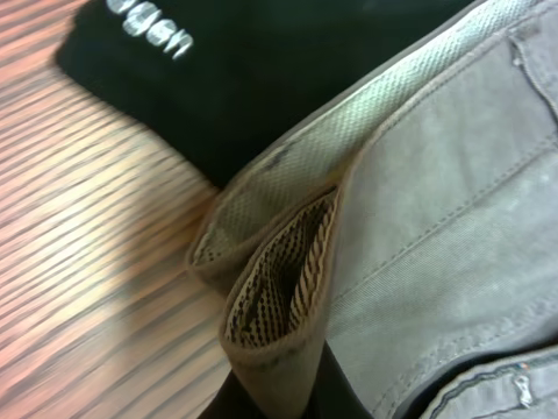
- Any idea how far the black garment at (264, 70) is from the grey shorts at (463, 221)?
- Approx. 10.7 centimetres.
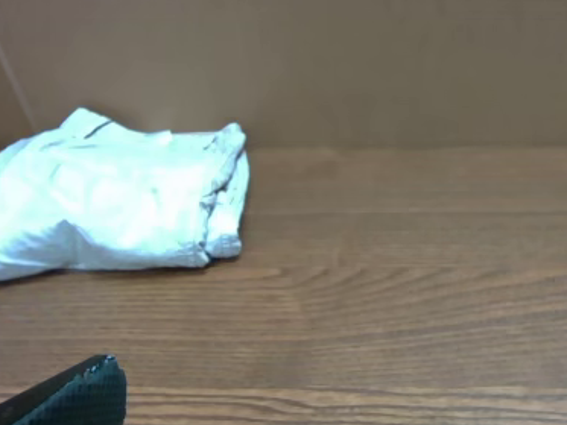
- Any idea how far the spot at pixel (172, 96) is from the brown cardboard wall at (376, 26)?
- Approx. 25.7 centimetres.
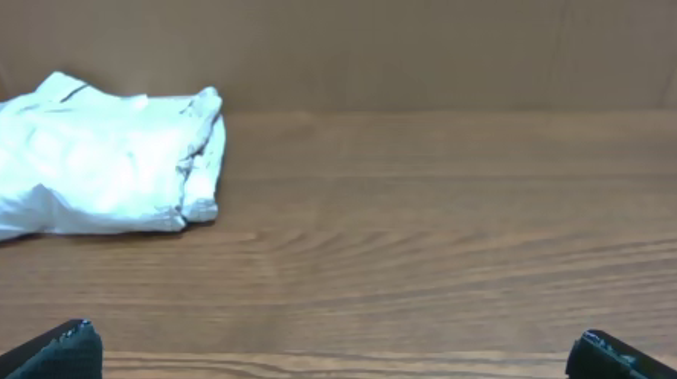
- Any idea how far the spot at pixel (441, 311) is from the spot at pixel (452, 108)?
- Approx. 34.2 centimetres.
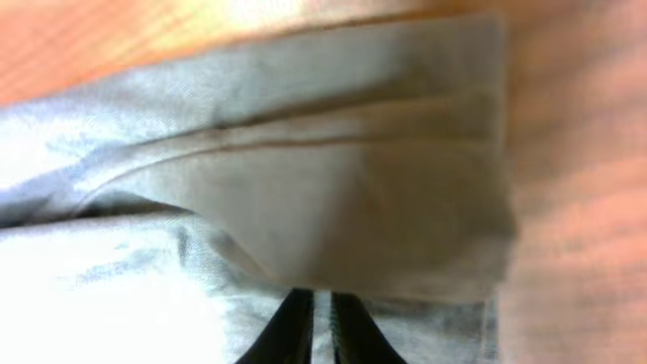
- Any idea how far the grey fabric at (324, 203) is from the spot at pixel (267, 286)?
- Approx. 3.6 centimetres.
